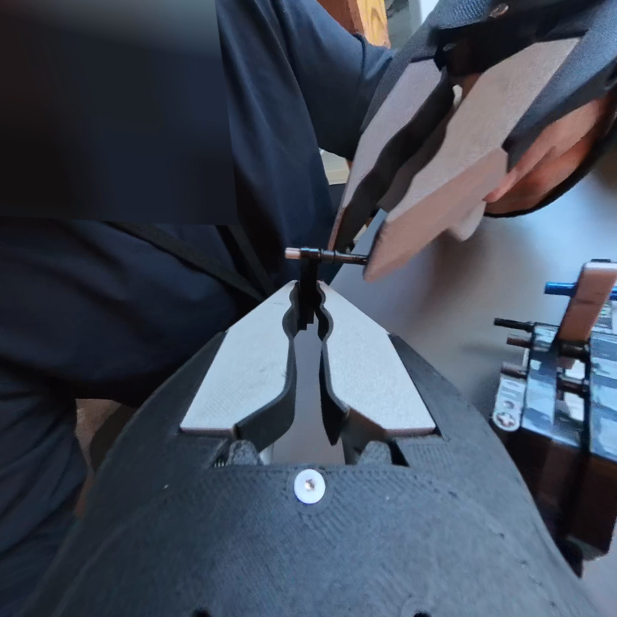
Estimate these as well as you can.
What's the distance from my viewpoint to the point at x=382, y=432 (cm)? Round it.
Somewhere near 6 cm.
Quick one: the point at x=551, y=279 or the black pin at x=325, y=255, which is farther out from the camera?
The point at x=551, y=279.
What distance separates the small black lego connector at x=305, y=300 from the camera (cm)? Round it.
13 cm.
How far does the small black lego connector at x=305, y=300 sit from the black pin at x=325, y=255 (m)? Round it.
About 0.03 m apart.
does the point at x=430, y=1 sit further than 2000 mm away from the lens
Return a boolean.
true
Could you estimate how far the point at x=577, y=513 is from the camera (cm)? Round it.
I'd say 8 cm.
